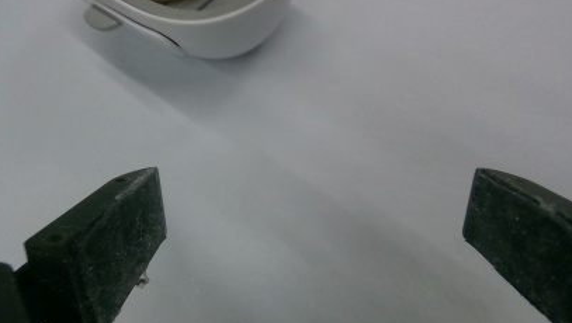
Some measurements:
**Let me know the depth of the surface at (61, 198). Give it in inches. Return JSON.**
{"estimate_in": 5.9}

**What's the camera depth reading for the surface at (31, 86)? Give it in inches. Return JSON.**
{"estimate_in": 7.1}

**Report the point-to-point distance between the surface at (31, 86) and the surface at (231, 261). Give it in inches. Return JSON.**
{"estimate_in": 6.3}

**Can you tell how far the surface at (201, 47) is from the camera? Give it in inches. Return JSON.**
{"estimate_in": 5.3}

